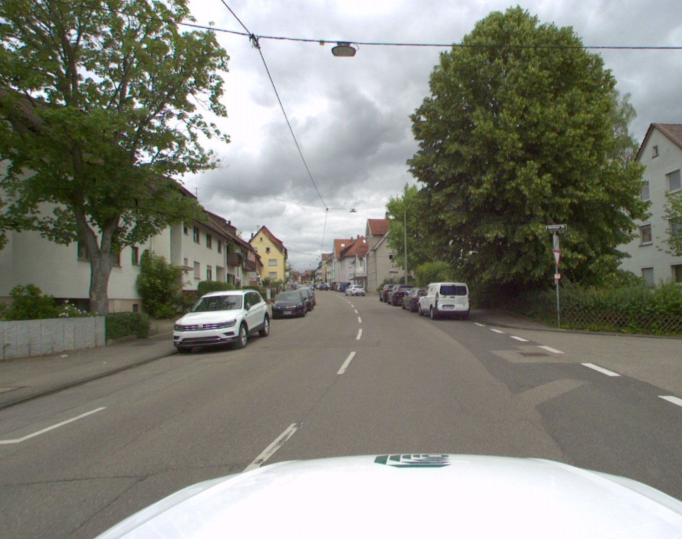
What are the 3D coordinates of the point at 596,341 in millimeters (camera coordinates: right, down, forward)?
(7831, 2152, 12869)

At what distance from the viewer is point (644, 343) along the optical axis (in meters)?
12.0

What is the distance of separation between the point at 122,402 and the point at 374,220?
72.5 meters

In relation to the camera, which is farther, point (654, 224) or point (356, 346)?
point (654, 224)

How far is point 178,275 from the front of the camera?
2885 cm

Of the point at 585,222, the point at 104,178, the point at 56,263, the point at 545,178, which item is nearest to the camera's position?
the point at 104,178

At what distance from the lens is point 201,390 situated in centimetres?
779

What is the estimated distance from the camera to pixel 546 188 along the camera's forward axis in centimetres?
1756

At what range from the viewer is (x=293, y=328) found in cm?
1927

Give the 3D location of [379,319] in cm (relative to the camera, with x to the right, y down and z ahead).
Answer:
(192, 234, 2114)

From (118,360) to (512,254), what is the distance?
1566cm

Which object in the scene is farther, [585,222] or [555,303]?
[585,222]

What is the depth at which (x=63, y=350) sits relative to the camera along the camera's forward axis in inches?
548

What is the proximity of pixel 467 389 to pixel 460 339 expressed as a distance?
7.52m

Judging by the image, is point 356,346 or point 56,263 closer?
point 356,346

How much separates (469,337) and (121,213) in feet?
37.1

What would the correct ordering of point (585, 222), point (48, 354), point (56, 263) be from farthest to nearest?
point (585, 222)
point (56, 263)
point (48, 354)

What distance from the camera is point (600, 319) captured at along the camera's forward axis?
1641 centimetres

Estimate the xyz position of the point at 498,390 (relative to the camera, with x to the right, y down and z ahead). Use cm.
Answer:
(233, 175, 634)

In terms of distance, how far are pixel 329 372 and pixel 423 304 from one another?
15.8m

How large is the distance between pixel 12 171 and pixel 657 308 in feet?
76.7

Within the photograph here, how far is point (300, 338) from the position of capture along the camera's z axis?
15.1m

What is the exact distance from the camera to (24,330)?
1339 centimetres
